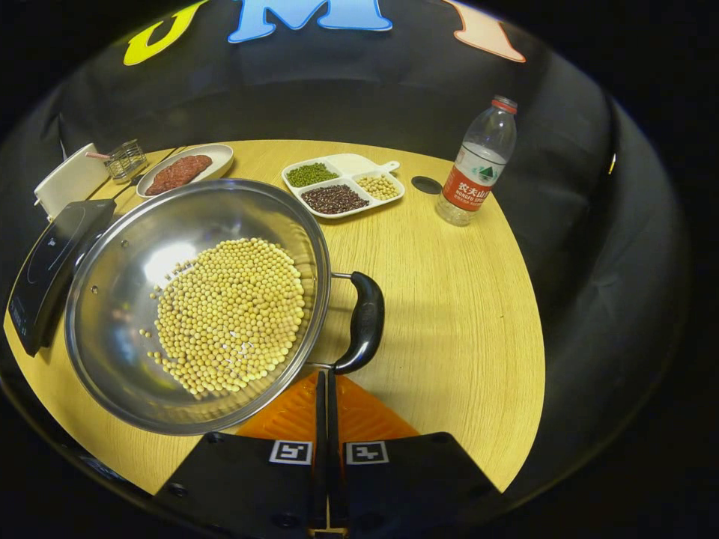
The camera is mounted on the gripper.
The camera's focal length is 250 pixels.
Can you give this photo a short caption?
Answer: Pan of yellow beans on a wooden table
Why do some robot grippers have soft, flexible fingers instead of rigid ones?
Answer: Soft fingers bend to fit an object's shape, so they can grip delicate or uneven things without damaging them.
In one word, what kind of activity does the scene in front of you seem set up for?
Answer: Cooking
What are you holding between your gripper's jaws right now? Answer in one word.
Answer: Nothing
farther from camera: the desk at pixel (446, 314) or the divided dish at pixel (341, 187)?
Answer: the divided dish
